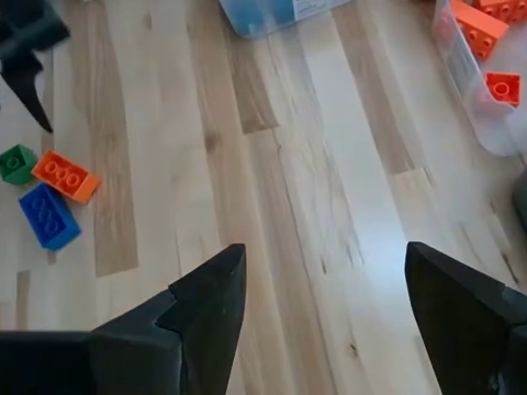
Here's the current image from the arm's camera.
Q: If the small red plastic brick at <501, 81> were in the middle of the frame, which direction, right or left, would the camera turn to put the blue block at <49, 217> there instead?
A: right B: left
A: B
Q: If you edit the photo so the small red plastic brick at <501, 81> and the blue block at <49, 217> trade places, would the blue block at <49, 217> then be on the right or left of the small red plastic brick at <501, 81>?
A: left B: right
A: B
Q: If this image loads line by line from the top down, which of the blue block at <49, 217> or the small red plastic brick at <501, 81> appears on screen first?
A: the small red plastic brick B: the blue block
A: A
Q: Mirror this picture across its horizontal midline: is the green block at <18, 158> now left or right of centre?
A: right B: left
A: B
